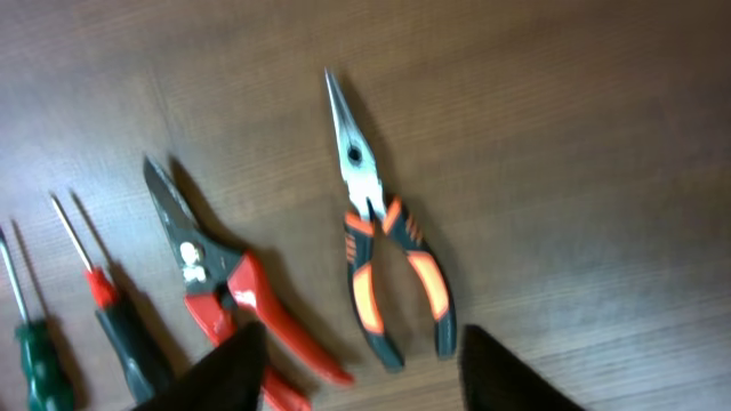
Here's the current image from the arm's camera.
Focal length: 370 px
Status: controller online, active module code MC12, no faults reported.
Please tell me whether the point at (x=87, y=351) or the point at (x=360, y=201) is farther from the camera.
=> The point at (x=87, y=351).
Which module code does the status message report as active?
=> The active module code is MC12.
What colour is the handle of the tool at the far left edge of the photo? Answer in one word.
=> Green
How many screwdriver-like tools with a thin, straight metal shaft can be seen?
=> There are two screwdriver-like tools.
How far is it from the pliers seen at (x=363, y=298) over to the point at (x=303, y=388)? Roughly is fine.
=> ~8 centimeters.
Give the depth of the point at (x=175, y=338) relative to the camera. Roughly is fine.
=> ~23 centimeters.
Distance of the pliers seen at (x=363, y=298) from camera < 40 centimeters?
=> Yes.
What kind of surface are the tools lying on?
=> The tools are lying on a brown wooden surface.
